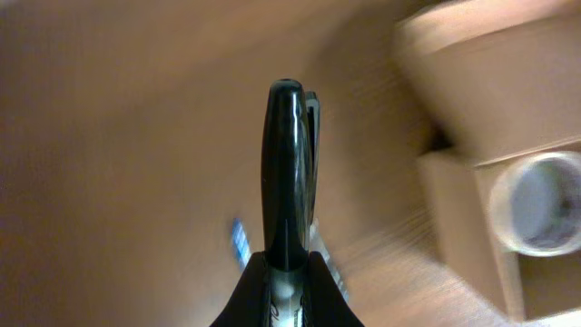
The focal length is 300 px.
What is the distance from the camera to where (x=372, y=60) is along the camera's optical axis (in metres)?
0.306

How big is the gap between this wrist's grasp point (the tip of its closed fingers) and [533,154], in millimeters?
220

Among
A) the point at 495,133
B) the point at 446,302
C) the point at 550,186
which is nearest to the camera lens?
the point at 495,133

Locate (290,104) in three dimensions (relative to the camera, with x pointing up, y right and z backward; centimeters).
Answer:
(1.4, 0.0, -6.9)

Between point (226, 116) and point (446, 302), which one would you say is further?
point (446, 302)

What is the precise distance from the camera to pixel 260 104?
1.012ft

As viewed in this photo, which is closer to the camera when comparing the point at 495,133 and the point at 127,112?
the point at 495,133

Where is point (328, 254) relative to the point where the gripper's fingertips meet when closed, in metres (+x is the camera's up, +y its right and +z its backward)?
(-0.066, 0.042, -0.230)

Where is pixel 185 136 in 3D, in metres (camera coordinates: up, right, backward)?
(0.029, -0.111, -0.310)

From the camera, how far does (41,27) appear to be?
29.8 centimetres

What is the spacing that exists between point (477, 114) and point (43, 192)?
1.416 ft

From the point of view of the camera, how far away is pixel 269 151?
0.073 metres

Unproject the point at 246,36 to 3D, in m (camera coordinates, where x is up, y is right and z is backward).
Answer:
(0.131, -0.046, -0.302)

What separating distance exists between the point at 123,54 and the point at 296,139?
30.8cm

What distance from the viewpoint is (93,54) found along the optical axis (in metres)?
0.301

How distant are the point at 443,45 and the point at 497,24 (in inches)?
2.21

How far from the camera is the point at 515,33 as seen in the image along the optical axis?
281 millimetres

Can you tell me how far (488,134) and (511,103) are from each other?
39 millimetres

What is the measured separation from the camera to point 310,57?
0.305 metres

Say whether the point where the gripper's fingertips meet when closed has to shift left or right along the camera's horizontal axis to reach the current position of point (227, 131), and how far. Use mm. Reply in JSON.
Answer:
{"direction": "left", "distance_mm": 66}

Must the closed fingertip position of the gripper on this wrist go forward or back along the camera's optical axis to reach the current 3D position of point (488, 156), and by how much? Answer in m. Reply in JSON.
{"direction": "forward", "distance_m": 0.125}

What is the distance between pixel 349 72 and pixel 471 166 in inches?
5.92

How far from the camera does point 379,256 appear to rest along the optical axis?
32.7 centimetres

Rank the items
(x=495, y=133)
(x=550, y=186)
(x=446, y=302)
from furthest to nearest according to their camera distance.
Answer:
(x=446, y=302), (x=550, y=186), (x=495, y=133)

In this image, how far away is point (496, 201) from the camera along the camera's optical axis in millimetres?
221

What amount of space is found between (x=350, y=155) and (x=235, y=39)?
170 mm
